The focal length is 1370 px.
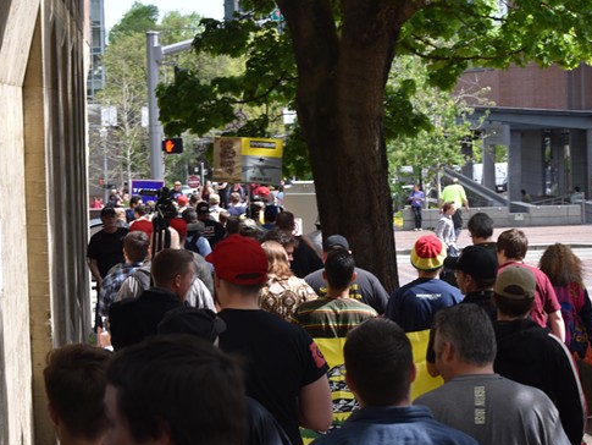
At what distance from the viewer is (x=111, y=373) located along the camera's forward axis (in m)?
2.62

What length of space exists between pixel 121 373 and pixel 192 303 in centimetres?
742

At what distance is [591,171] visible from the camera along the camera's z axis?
241 ft

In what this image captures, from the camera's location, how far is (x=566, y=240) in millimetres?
41810

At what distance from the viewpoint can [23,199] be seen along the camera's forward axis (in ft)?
33.6

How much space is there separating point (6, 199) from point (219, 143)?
10417mm

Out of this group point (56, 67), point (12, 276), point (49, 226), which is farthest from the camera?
point (56, 67)

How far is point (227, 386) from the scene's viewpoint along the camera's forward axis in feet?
8.32

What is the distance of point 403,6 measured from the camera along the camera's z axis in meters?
14.0

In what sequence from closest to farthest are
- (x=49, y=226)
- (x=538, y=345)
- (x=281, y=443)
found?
(x=281, y=443)
(x=538, y=345)
(x=49, y=226)

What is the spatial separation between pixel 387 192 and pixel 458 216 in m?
19.7

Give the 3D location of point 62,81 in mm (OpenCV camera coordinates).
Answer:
(-2574, -1557, 15157)

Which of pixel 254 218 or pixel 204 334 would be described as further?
pixel 254 218

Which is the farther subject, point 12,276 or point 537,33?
point 537,33

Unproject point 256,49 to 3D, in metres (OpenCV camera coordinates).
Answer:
(-0.57, -2.52, 20.04)

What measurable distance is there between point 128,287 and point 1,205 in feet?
5.83

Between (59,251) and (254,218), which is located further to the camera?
(254,218)

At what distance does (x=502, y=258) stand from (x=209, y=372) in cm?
691

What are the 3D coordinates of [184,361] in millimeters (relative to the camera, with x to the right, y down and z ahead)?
(-206, 257, 2536)

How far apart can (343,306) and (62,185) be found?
665 centimetres

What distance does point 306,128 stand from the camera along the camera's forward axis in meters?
14.6

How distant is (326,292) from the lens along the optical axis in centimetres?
896

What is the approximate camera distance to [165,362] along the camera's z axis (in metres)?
2.54
